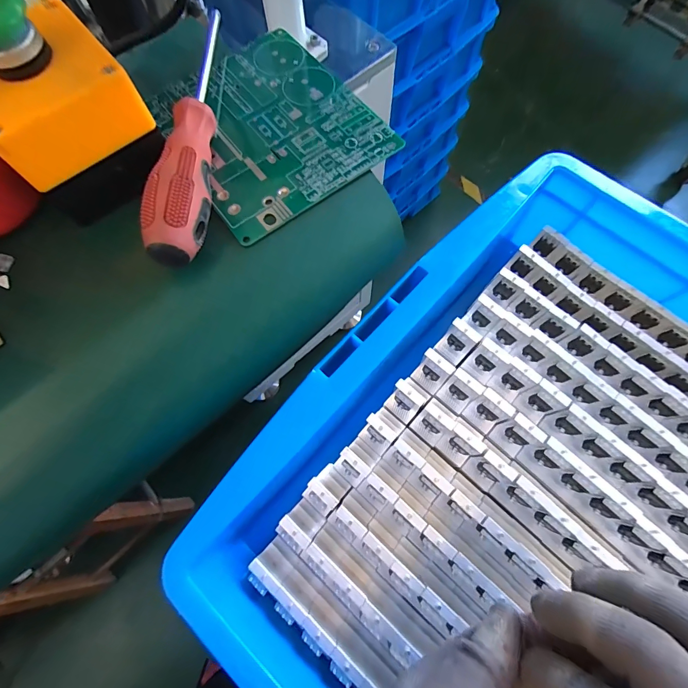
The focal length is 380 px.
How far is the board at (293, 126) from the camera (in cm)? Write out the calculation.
Opposite edges: (213, 208), (370, 109)
Actual span across the view ≈ 12.2 cm
Apparent span = √((370 - 213)² + (208 - 109)²) = 186 px
Distance = focal length · actual span / apparent span = 380 · 12.2 / 186 = 24.9 cm
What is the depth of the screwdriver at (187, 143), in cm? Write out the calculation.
Opposite edges: (209, 14), (195, 257)
Actual span across the view ≈ 14.6 cm
Apparent span = √((209 - 195)² + (257 - 14)²) = 243 px
Distance = focal length · actual span / apparent span = 380 · 14.6 / 243 = 22.8 cm
